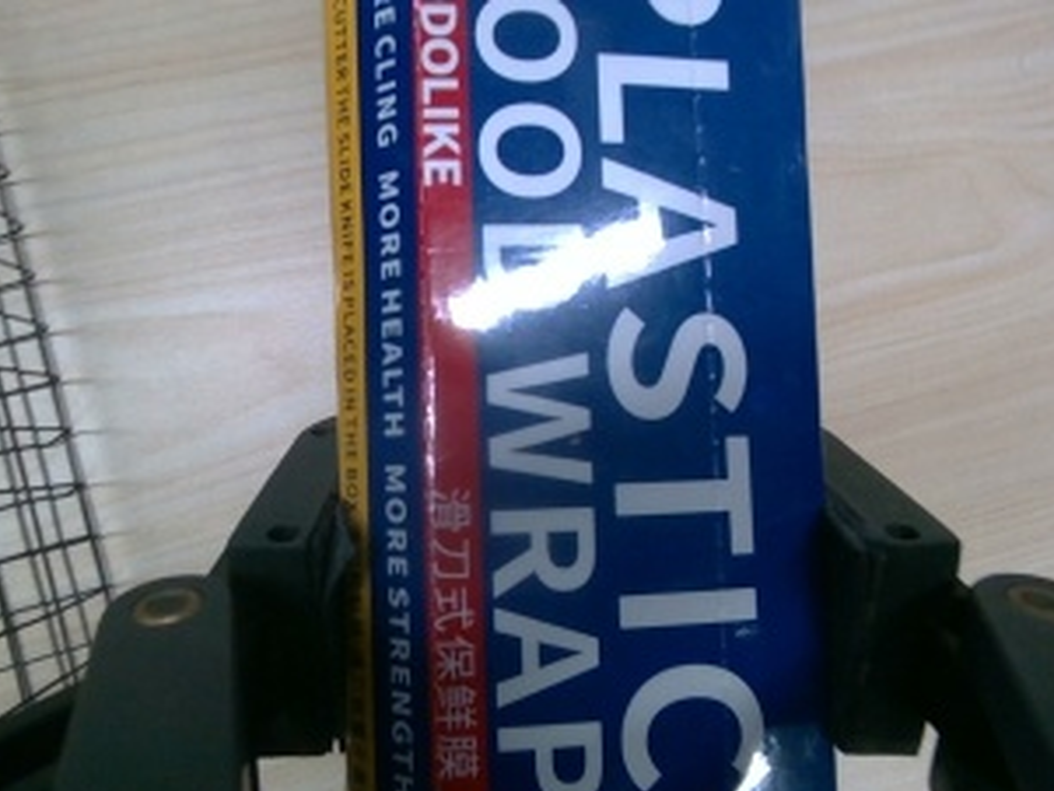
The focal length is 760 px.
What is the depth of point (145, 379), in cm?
19.1
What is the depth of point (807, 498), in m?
0.077
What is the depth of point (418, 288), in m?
0.073
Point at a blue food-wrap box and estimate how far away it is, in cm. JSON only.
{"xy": [576, 320], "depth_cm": 7.4}
